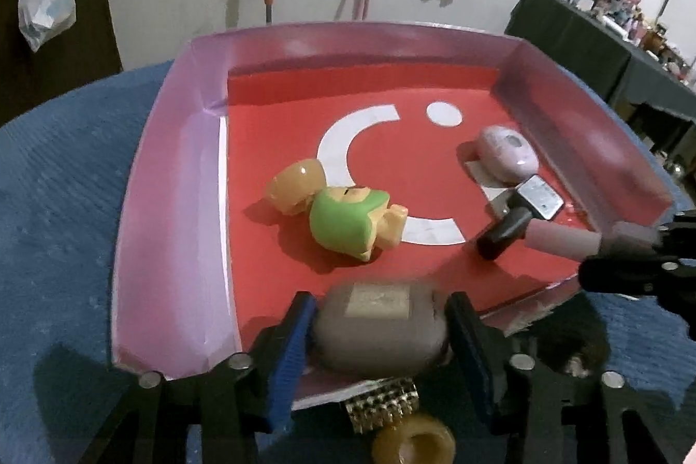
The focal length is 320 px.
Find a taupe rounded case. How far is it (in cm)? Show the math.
Pixel: (379, 320)
Edge pixels: (310, 332), (447, 327)
Span in pixels = √((447 - 310)² + (332 - 327)²) = 137 px
Actual span ≈ 4.5 cm
Distance = focal length × actual span / span in pixels = 320 × 4.5 / 137 = 10.5 cm
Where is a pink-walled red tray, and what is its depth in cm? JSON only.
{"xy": [170, 209], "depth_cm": 13.5}
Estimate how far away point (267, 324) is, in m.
0.141
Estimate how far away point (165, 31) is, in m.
0.928
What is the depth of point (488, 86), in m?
0.300
